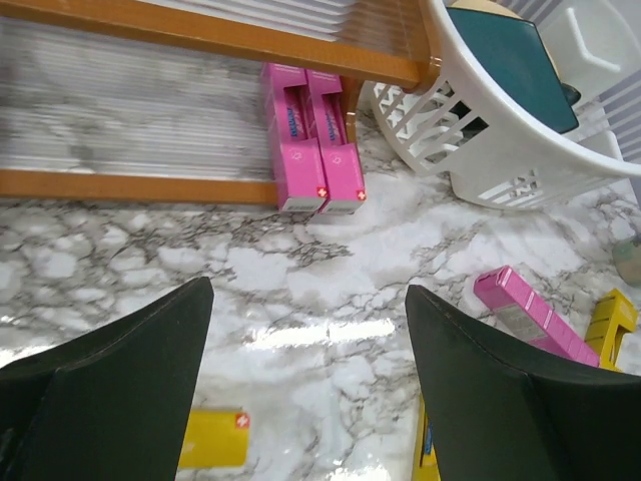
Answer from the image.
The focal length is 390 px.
The gripper should line up with the long magenta-pink carton at (342, 164); which way should it move sideways?
right
Would a straight-line move of 10 cm from the gripper's fingertips be too short to reach the pink carton at (296, 162)? True or false?
true
